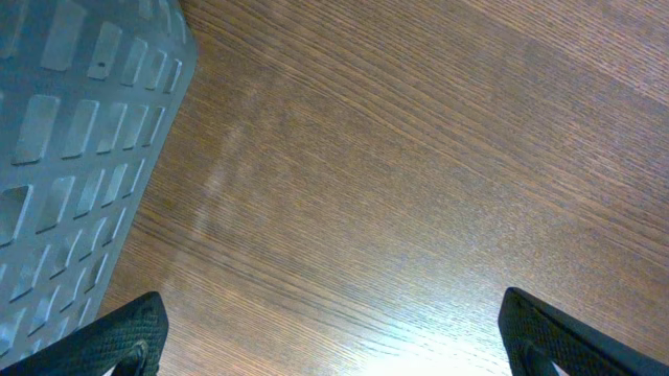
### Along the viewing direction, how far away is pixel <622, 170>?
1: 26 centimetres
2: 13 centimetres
1

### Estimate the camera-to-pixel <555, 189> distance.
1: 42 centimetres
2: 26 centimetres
2

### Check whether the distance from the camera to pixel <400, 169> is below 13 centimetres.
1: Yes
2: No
2

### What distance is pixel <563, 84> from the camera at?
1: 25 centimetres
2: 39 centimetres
1

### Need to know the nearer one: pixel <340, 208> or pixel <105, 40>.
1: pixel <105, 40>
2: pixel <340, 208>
1

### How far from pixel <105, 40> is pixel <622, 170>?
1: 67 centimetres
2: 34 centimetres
2

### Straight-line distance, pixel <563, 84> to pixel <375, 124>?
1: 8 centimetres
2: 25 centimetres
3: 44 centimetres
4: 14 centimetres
4

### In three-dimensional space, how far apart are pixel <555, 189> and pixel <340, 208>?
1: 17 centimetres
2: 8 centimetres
1

